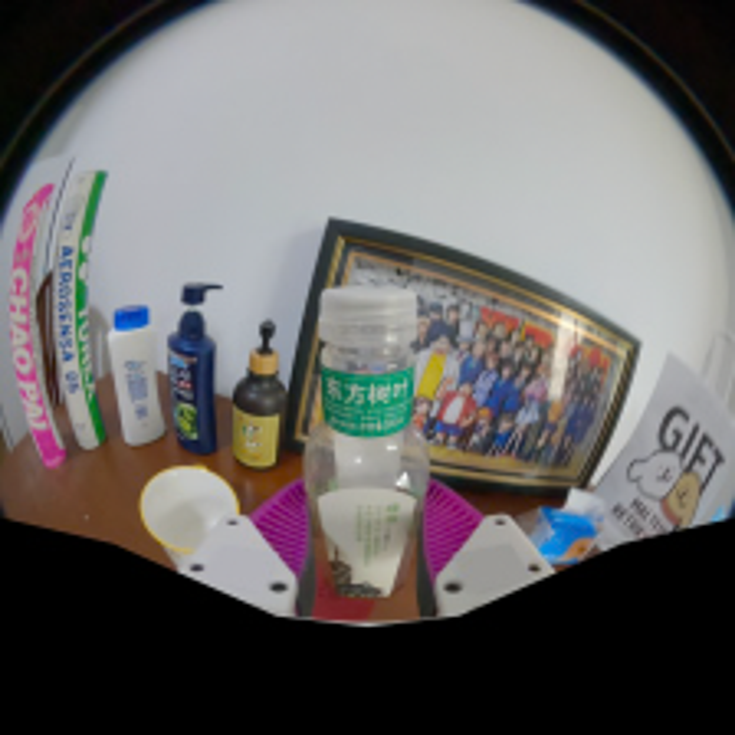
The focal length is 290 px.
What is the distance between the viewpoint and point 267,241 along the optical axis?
1.359 feet

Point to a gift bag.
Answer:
(674, 480)

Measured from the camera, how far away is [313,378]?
1.297ft

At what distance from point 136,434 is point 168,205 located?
431mm

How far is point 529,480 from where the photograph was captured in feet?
1.40

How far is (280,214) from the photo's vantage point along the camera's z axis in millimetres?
399

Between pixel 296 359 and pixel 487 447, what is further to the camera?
pixel 487 447

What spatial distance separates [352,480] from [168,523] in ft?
0.76

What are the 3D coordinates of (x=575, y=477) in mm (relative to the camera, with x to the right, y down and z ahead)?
(418, 226, 431)

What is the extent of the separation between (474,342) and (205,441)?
0.41 m

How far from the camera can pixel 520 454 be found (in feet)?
1.37

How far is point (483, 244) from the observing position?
40.0 centimetres

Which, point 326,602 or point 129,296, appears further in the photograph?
point 129,296

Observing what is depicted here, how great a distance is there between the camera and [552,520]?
27.5 centimetres

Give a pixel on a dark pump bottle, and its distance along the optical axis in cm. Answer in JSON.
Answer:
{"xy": [198, 356], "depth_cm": 29.5}

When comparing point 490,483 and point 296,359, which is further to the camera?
point 490,483

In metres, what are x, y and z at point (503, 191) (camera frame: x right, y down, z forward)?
(0.221, -0.286, 0.367)

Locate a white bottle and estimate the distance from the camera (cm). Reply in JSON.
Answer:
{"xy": [136, 372], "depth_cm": 27.9}

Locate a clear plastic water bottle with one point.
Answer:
(365, 401)

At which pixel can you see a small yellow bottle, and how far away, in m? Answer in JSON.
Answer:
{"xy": [257, 411], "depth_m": 0.322}

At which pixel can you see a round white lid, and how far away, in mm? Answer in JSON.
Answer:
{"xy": [188, 503], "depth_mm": 220}

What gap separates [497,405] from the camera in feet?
1.32

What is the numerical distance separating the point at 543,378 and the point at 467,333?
0.499ft
